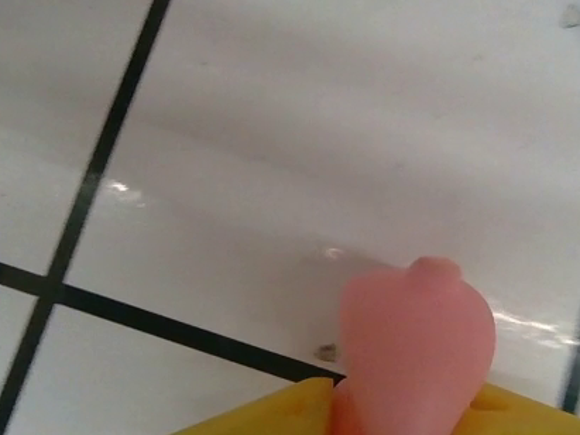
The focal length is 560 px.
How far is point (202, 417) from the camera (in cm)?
10.3
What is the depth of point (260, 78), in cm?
11.2
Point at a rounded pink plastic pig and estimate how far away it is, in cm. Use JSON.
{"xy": [417, 325], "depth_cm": 8.7}
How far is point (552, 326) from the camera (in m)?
0.10
